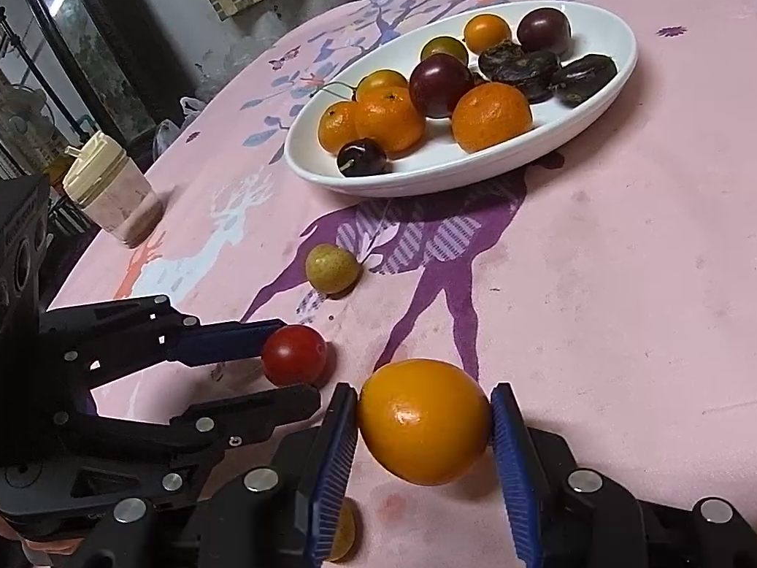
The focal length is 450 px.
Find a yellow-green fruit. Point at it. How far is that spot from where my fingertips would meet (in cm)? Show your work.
Where the fingertips would meet: pixel (428, 406), depth ≈ 12.9 cm
Yellow-green fruit: pixel (331, 268), depth ≈ 21.8 cm
Forward = object depth - fingertip depth = 21.8 - 12.9 = 8.9 cm
Right of the fingertips ≈ -4.7 cm
Down from the fingertips ≈ -4.4 cm
Total distance = √(forward² + right² + down²) = √(8.9² + (-4.7)² + (-4.4)²) = 11.0 cm
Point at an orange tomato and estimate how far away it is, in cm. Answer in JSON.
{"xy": [485, 31], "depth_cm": 31.2}
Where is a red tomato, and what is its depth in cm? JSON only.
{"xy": [294, 353], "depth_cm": 18.5}
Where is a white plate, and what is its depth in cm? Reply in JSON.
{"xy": [550, 129], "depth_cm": 19.2}
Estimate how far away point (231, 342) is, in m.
0.194
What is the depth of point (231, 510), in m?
0.066
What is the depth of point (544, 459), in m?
0.085
